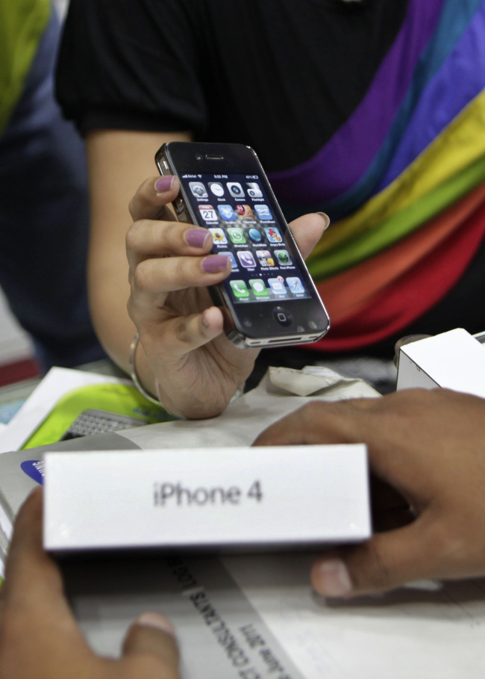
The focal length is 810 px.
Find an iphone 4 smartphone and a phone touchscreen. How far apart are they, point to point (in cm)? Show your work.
Iphone 4 smartphone: at (248, 241), depth ≈ 42.1 cm
Phone touchscreen: at (248, 237), depth ≈ 42.3 cm
Gap across the image ≈ 0.3 cm
Depth gap = 42.3 - 42.1 = 0.2 cm
Straight-line distance = √(gap across the image² + depth gap²) = √(0.3² + 0.2²) = 0.4 cm
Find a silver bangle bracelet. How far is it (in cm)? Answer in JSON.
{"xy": [136, 376], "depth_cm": 51.0}
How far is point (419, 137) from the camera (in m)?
0.500
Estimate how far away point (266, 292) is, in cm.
40.8
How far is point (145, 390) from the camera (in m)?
0.511
